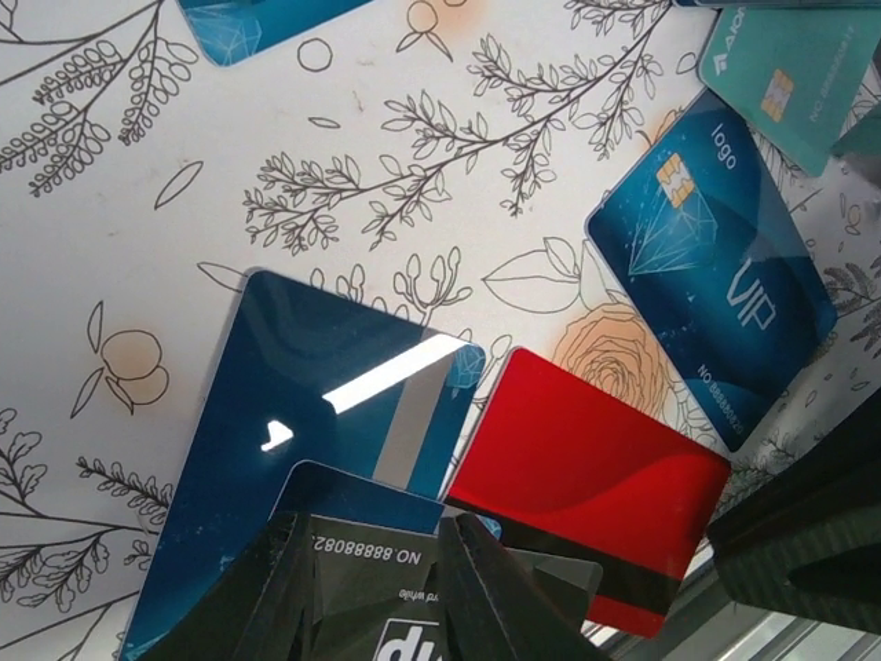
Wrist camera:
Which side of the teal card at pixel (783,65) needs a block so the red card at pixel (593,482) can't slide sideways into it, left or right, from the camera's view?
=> left
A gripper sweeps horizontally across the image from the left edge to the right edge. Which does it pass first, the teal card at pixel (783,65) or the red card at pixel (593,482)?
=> the red card
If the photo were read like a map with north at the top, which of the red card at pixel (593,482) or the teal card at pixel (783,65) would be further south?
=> the red card
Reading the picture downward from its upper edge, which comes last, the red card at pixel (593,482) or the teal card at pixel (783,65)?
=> the red card
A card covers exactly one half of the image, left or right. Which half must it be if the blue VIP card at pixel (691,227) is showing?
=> left
